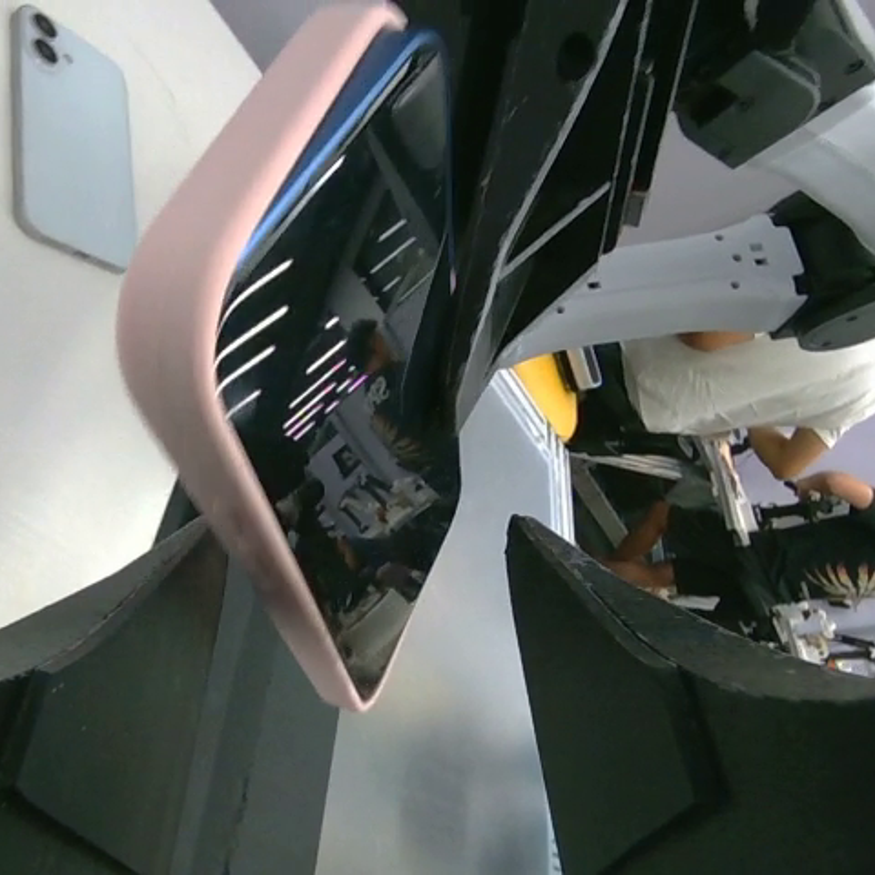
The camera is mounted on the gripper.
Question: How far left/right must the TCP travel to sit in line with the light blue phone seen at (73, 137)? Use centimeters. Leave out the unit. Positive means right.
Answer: -16.4

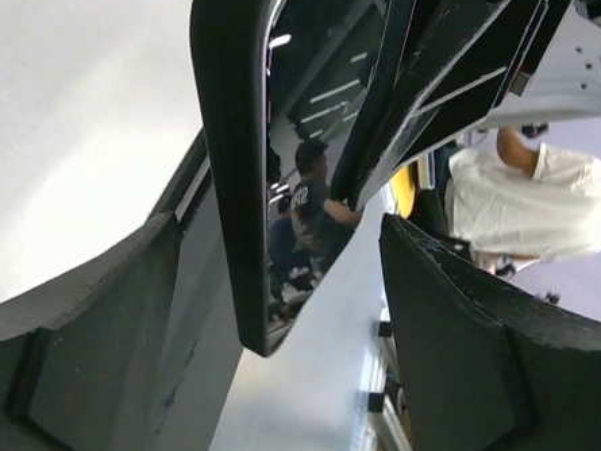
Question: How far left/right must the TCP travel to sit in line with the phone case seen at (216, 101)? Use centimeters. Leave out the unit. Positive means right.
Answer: -1.0

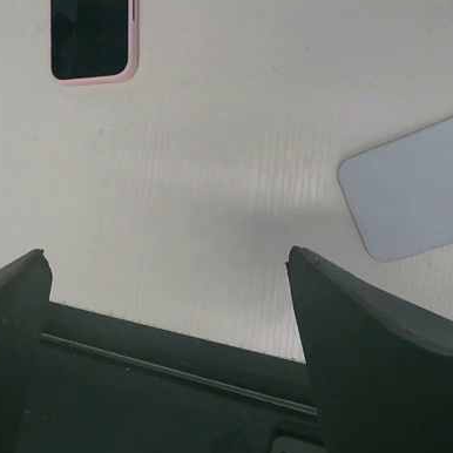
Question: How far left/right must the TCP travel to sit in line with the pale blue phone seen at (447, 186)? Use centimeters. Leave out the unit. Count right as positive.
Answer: +16.7

